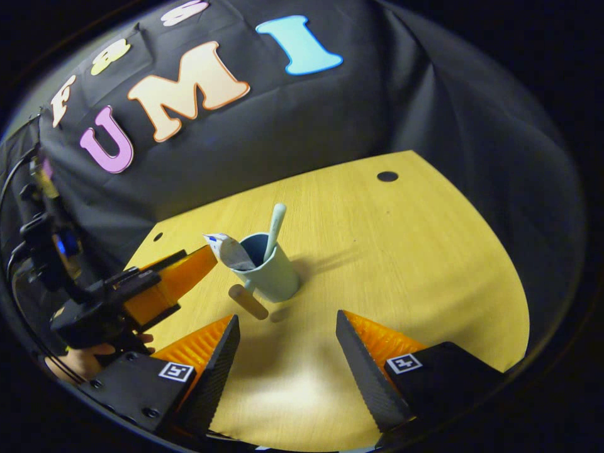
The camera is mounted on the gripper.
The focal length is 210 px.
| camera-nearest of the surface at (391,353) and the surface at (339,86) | The surface at (391,353) |
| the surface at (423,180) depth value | 425 millimetres |
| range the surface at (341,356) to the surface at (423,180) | 464 millimetres |
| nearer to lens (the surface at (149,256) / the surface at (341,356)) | The surface at (341,356) |
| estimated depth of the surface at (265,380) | 187 millimetres |
